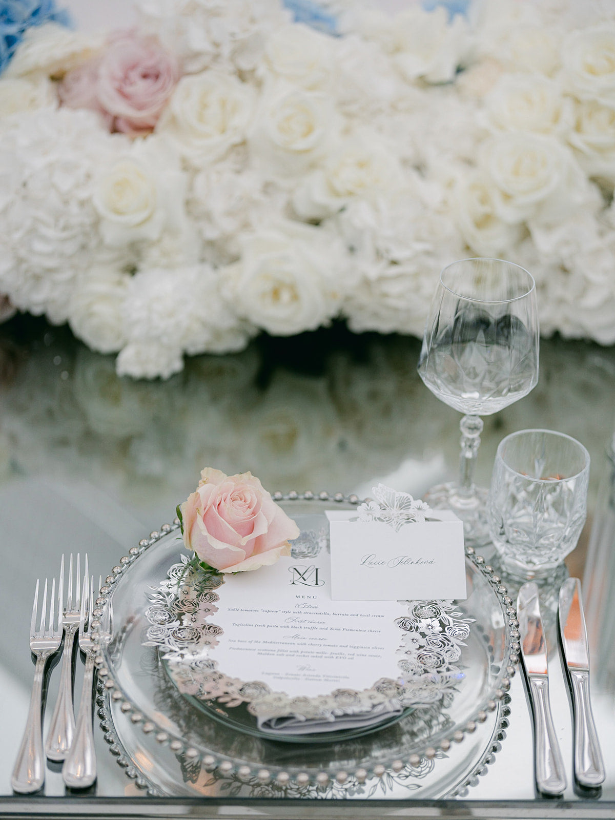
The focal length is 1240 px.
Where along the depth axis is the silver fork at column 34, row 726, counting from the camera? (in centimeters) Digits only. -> 89.2
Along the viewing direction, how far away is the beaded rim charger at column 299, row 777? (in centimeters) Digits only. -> 83.5
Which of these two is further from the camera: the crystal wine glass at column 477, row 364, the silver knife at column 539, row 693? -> crystal wine glass
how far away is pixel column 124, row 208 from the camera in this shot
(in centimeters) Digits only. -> 125.5
